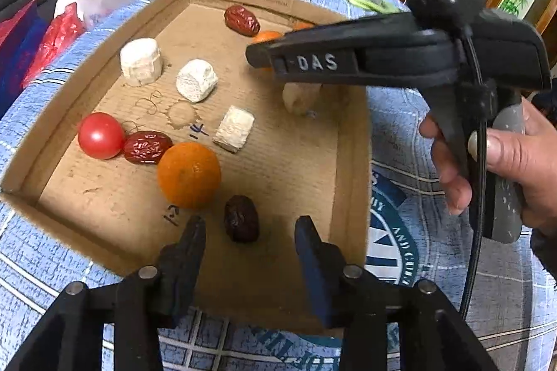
the dark brown date at (242, 217), width
A rough figure will do. Don't use digits. -> two centimetres
How far from the camera would you say the glossy red date at (147, 146) is? A rough figure will do. Don't use digits. -> fourteen centimetres
please estimate depth for the red tomato at (101, 135)
A rough figure will do. Don't use digits. -> thirteen centimetres
Estimate how far from the lens the dark brown date at (242, 217) is. A rough figure will do. Don't use digits. -> fourteen centimetres
